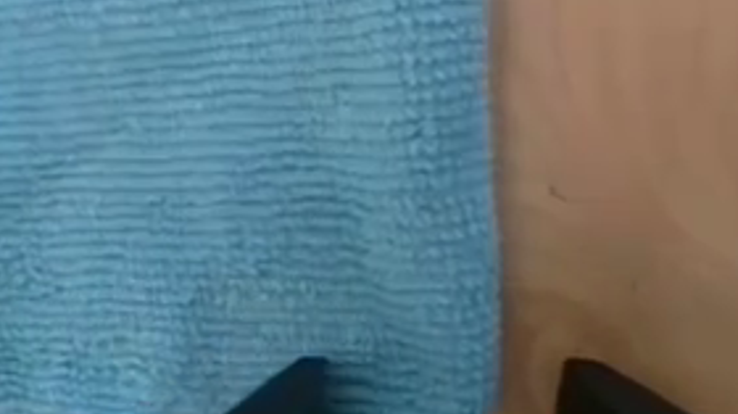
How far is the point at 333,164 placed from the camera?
0.100 meters

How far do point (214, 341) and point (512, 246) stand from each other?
4.1 centimetres

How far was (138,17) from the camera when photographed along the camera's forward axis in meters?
0.105

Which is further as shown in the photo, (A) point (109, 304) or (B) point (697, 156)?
(A) point (109, 304)

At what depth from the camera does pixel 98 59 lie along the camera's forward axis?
0.354 feet

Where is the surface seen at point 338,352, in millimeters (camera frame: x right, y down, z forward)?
(-4, 18, 105)

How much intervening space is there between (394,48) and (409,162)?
0.041 feet

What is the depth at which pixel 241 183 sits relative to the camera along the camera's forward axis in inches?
4.14

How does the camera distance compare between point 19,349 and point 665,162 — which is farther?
point 19,349

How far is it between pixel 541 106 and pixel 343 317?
0.112 feet

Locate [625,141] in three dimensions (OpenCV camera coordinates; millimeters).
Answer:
(28, -7, 94)

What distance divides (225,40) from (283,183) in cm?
1.8

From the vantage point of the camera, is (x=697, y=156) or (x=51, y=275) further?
(x=51, y=275)

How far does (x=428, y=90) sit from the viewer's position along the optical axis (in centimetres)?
9.5

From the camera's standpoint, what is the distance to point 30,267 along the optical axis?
117 millimetres

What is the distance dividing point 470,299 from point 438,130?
20 mm

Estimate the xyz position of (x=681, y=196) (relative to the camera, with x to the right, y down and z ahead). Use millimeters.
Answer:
(34, -1, 94)

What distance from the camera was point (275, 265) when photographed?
4.17 inches

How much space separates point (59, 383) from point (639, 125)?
85 millimetres

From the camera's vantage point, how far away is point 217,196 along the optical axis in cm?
10.7

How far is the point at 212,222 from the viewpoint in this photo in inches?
4.23
